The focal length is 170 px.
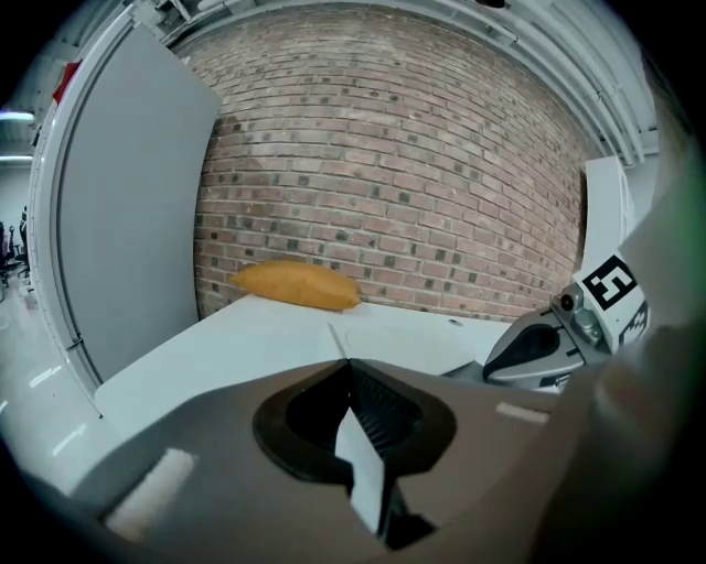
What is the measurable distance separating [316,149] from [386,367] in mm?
684

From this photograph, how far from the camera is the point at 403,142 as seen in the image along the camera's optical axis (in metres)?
0.496

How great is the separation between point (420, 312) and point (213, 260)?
90.4 cm

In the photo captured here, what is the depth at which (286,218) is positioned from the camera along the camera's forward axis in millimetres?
566

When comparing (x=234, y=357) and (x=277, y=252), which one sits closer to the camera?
(x=234, y=357)

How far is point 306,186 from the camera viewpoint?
53.8cm

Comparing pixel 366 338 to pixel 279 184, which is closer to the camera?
pixel 366 338

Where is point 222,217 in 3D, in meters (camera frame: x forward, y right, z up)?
(0.560, -0.524, 0.255)

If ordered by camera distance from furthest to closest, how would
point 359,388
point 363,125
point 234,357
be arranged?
point 363,125 > point 234,357 > point 359,388

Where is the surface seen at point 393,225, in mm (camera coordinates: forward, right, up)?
(570, 154, 196)

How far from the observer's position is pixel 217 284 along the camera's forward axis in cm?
63.1

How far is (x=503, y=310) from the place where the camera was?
0.656m

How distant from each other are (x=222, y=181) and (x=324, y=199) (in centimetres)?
45.4

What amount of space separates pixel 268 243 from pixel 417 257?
565 mm

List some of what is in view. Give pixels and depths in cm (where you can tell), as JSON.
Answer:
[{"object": "orange pouch", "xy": [297, 283], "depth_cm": 45.0}, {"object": "grey panel", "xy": [134, 208]}]

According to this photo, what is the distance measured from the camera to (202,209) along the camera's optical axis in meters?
0.550

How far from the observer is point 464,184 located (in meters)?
0.526

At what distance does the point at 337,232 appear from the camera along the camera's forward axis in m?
0.578
